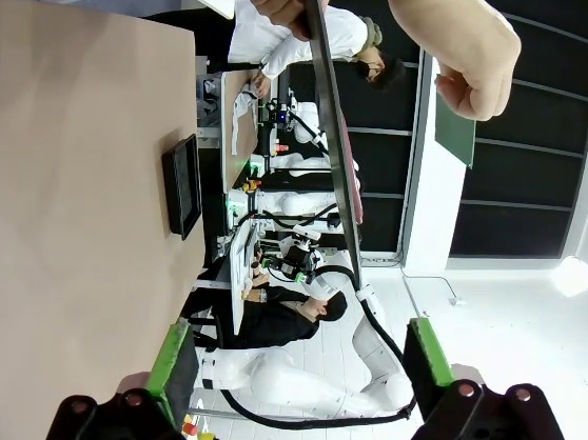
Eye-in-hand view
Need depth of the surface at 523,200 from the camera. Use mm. 4969 mm
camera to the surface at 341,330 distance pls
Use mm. 4360 mm
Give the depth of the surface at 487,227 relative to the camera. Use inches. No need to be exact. 204 in
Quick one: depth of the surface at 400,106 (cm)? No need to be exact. 458 cm
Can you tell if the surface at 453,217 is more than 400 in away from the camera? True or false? false
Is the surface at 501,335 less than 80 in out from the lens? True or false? false
